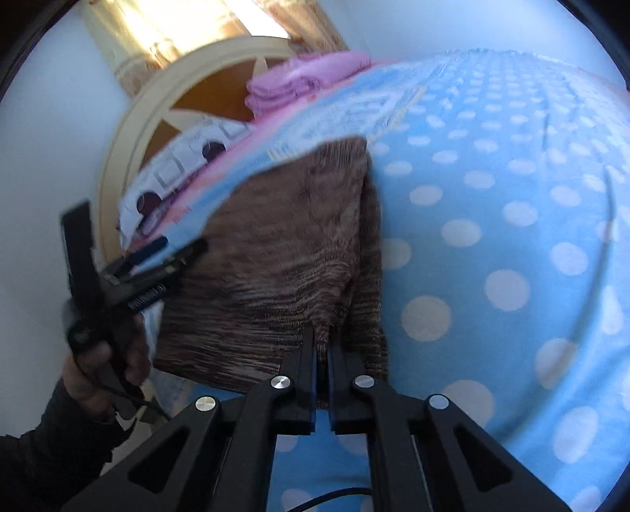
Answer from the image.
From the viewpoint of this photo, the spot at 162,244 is 25.6cm away.
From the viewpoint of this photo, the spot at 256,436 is 5.2cm away.
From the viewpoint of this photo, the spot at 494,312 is 11.1cm away.
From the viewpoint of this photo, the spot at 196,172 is 66.0cm away.
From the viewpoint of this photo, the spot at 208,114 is 87.9cm away.
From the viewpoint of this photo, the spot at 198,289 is 18.8cm away.
